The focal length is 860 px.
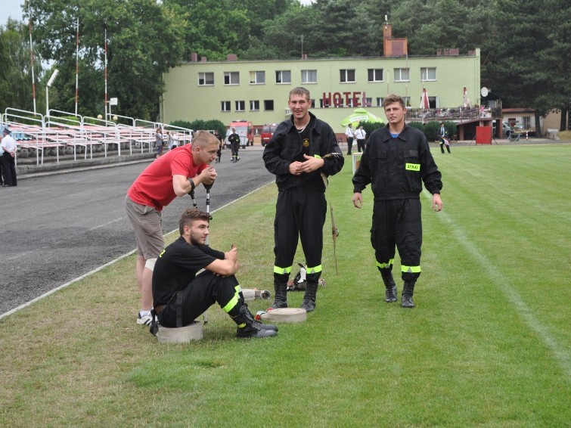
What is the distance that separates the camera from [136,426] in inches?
202

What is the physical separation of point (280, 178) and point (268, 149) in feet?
1.02

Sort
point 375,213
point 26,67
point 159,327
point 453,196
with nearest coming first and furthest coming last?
point 159,327, point 375,213, point 453,196, point 26,67

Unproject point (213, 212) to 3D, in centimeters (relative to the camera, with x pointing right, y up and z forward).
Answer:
(-158, 2, 1898)

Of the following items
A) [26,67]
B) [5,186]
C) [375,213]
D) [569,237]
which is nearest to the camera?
[375,213]

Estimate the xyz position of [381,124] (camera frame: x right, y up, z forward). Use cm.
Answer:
(764, 713, 6865)

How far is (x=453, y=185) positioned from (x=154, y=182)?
58.5 feet

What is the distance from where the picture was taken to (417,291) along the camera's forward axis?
9.40 metres

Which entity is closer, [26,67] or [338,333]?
[338,333]

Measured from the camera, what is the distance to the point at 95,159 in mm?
42827

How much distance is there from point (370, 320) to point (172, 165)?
2298mm

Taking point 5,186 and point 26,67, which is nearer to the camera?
point 5,186

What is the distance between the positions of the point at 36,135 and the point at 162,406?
1345 inches

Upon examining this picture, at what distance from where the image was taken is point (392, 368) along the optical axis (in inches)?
246

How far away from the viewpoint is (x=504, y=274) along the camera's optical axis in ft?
33.7

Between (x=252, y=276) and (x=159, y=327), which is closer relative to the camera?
(x=159, y=327)

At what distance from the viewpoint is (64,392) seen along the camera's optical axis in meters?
5.94

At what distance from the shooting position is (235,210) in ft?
63.2

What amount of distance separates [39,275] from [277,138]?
445 centimetres

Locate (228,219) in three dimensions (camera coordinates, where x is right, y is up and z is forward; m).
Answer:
(-1.15, -0.11, 17.28)

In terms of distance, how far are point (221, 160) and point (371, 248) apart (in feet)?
118

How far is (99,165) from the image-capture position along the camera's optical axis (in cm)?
4223

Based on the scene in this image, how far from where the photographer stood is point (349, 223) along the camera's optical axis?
53.2ft
